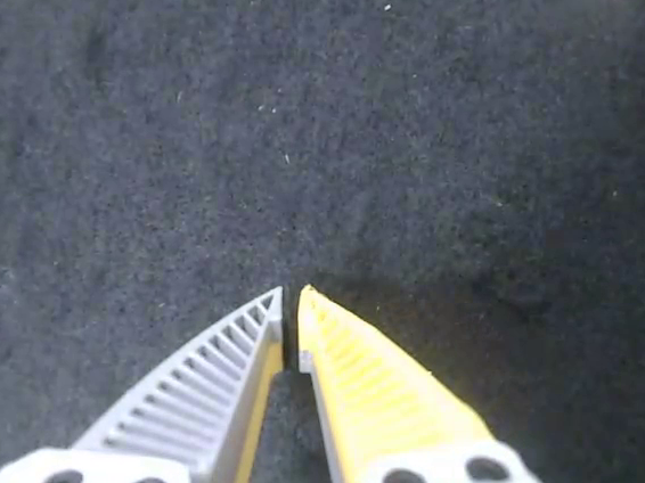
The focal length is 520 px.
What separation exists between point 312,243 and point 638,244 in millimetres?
81

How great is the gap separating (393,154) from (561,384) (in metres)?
0.07

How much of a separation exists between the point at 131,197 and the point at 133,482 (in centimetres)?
8.3

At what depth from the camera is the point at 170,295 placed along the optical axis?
0.14 meters

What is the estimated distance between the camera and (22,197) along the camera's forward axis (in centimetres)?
13.8

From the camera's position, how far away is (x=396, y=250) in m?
0.13

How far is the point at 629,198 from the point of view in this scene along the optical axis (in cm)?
13.0

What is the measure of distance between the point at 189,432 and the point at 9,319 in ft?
0.27

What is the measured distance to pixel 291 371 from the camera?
0.13m

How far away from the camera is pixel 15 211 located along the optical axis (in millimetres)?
138

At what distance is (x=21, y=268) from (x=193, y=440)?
0.08 meters

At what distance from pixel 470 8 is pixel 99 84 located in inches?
3.92

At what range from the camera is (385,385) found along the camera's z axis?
9.3 cm

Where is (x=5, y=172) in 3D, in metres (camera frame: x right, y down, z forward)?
(-0.085, -0.019, 0.138)

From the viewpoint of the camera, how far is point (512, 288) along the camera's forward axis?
131mm

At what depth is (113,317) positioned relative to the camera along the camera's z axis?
13.6 centimetres

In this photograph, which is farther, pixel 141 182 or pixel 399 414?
pixel 141 182

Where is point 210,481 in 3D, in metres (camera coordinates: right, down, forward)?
(-0.016, 0.035, 0.077)

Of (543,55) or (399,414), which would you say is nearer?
(399,414)

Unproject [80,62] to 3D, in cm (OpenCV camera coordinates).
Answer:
(-6.5, -4.8, 13.7)

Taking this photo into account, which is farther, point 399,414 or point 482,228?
point 482,228
